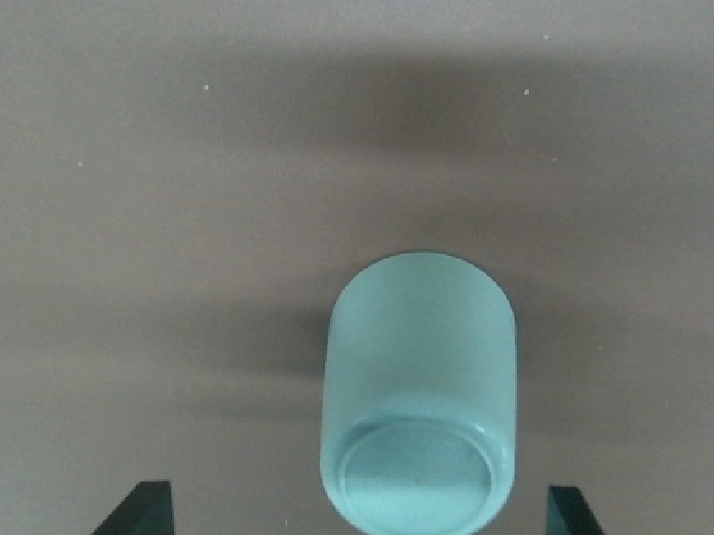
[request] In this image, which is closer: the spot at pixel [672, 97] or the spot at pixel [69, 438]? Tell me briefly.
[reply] Pretty sure it's the spot at pixel [672, 97].
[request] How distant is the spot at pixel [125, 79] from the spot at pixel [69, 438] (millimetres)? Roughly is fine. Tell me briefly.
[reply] It comes to 165 millimetres.
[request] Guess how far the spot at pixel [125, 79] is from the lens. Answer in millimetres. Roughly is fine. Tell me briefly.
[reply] Somewhere near 227 millimetres.
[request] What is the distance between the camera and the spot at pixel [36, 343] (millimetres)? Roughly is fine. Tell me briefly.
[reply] 277 millimetres or so.
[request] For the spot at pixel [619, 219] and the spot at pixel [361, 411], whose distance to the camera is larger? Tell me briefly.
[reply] The spot at pixel [619, 219] sits farther back.
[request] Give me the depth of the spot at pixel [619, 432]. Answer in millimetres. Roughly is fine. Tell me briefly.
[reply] The camera is 258 millimetres from the spot at pixel [619, 432].
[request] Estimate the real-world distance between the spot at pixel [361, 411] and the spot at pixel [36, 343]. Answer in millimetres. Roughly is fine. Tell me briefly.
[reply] That's roughly 169 millimetres.
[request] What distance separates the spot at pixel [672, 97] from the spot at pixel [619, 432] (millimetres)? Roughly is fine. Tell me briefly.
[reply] Estimated: 137 millimetres.
